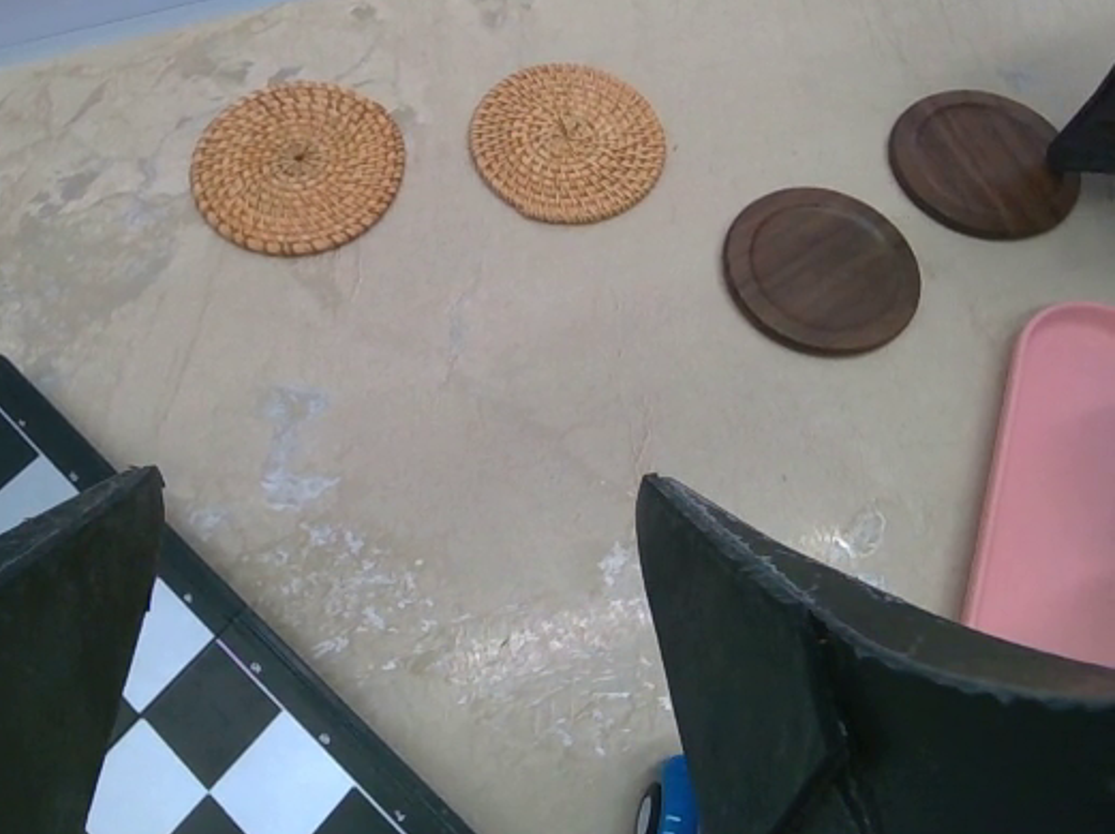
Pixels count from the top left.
For a 20 centimetres opening, is the woven coaster @ (298, 165) narrow enough?
yes
For a 21 centimetres opening, is the dark brown coaster @ (822, 272) narrow enough?
yes
Could you figure out which of the pink plastic tray and the dark brown coaster @ (822, 272) is farther away?
the dark brown coaster
Measure how far the pink plastic tray @ (1041, 589) and the woven coaster @ (298, 165) are from each other. A rough figure will do.
around 37 centimetres
Estimate the camera's range to the woven coaster @ (298, 165). A rough figure will do.
around 42 centimetres
